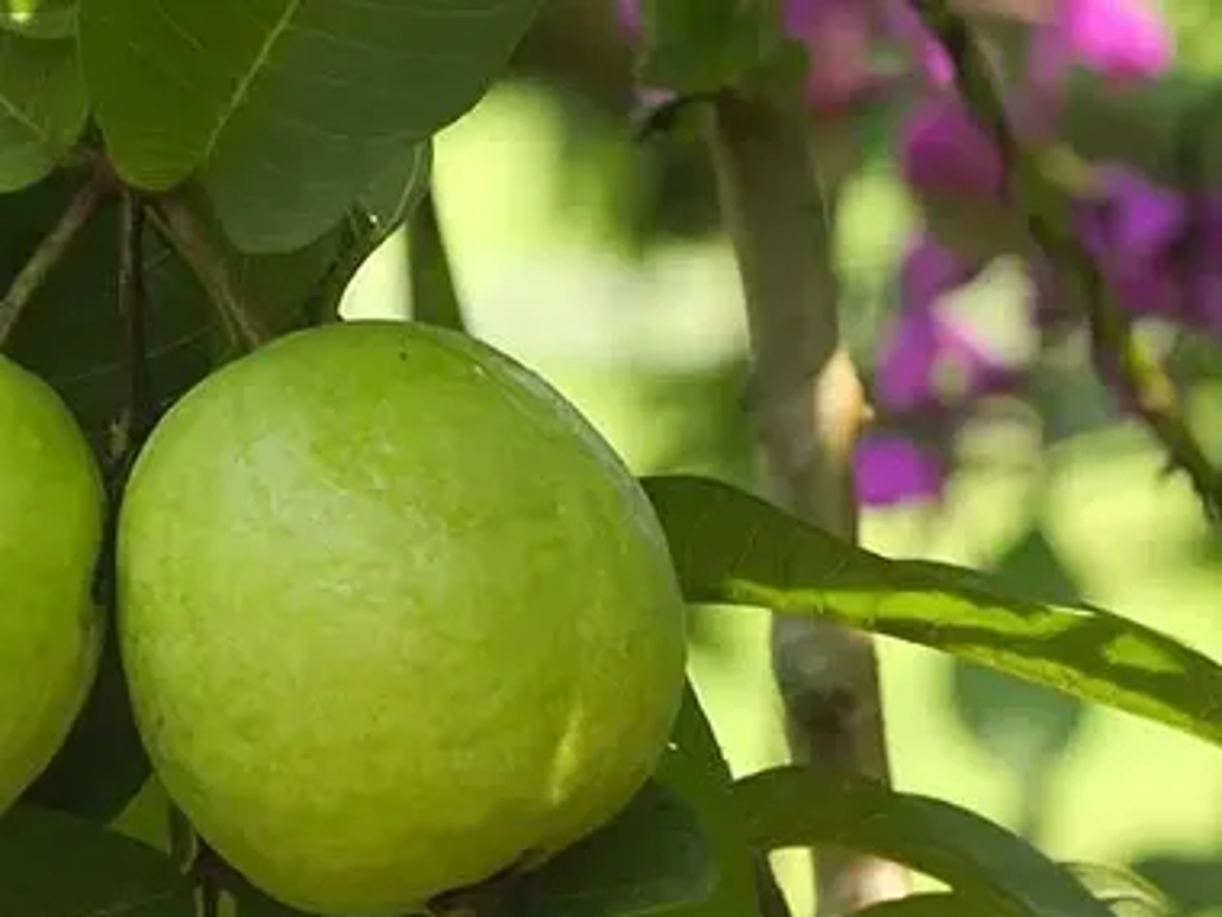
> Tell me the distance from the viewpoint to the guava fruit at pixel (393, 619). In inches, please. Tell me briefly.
The z-distance from the camera to the guava fruit at pixel (393, 619) is 22.8 inches.
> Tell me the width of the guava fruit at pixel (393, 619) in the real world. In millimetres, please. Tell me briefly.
For the guava fruit at pixel (393, 619), the width is 74 millimetres.
